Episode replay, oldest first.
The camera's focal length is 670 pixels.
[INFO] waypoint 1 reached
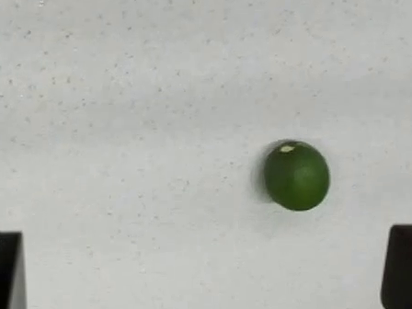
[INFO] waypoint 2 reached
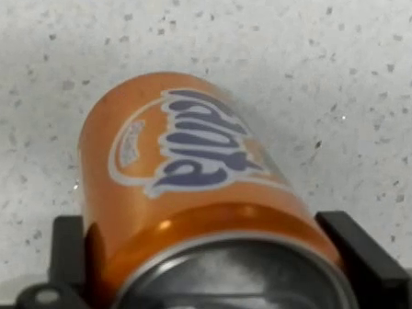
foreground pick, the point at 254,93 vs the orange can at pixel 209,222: the orange can at pixel 209,222
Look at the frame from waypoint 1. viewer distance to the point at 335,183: 69.6 centimeters
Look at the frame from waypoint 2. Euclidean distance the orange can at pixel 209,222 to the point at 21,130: 10.4 centimeters
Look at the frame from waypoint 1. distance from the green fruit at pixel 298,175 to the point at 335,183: 8.9 centimeters
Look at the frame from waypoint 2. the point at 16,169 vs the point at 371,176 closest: the point at 16,169
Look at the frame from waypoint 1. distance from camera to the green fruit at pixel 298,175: 62.0 centimeters
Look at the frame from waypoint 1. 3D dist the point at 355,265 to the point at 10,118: 41.8 centimeters
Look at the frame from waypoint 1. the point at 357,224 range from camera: 73.3 centimeters
